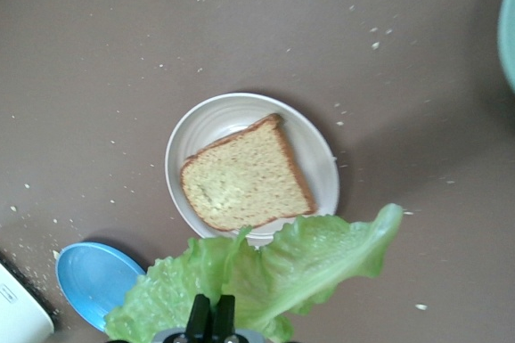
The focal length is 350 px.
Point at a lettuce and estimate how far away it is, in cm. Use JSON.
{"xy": [291, 273], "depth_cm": 16.2}
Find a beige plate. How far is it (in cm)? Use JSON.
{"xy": [222, 115], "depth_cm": 36.9}
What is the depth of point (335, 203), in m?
0.36
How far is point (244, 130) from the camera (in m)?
0.36
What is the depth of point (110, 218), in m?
0.52
